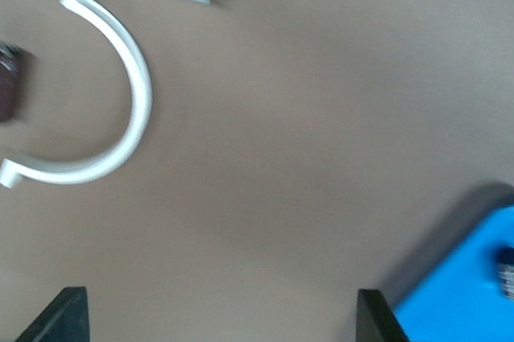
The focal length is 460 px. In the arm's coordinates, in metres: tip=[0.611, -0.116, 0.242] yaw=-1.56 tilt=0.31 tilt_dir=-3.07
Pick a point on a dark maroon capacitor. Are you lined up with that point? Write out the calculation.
Dark maroon capacitor: at (0, 74)
Where the gripper would land: (231, 101)
Offset right in the picture: about -0.182 m
Offset up in the picture: about 0.034 m
Picture right, in the arm's axes = (cos(yaw), sin(yaw)) = (cos(-1.56), sin(-1.56)) = (0.011, -1.000)
Picture up, in the arm's axes = (-sin(yaw), cos(yaw)) = (1.000, 0.011)
Move = offset right * picture right + offset up * picture up = -0.182 * (0.011, -1.000) + 0.034 * (1.000, 0.011) = (0.032, 0.182) m
New position = tip + move = (0.611, -0.116) + (0.032, 0.182) = (0.643, 0.066) m
Distance to move = sqrt(0.032^2 + 0.182^2) = 0.185 m
Lined up (within 0.02 m)? 0.185 >= 0.02, so no
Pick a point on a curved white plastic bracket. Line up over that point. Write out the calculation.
Curved white plastic bracket: at (18, 166)
Where the gripper would land: (231, 101)
Offset right in the picture: about -0.186 m
Offset up in the picture: about -0.048 m
Picture right, in the arm's axes = (cos(yaw), sin(yaw)) = (cos(-1.56), sin(-1.56)) = (0.011, -1.000)
Picture up, in the arm's axes = (-sin(yaw), cos(yaw)) = (1.000, 0.011)
Move = offset right * picture right + offset up * picture up = -0.186 * (0.011, -1.000) + (-0.048) * (1.000, 0.011) = (-0.050, 0.185) m
New position = tip + move = (0.611, -0.116) + (-0.050, 0.185) = (0.561, 0.069) m
Distance to move = sqrt((-0.050)^2 + 0.185^2) = 0.192 m
Lined up already (within 0.02 m)? 0.192 >= 0.02, so no
